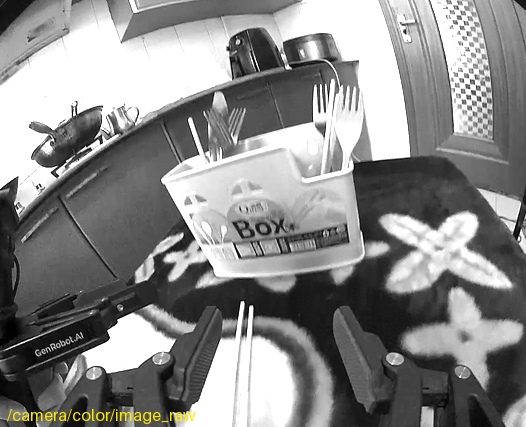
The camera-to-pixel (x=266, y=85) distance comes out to 90.6 centimetres.
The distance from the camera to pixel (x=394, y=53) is 105.1 centimetres.
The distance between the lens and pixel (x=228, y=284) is 28.1 centimetres.
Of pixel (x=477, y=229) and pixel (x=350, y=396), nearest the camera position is pixel (x=350, y=396).
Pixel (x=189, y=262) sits 35.5 centimetres from the camera.
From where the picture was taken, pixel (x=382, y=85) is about 124.1 centimetres away.
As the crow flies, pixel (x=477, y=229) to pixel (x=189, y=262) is 40.3 centimetres.
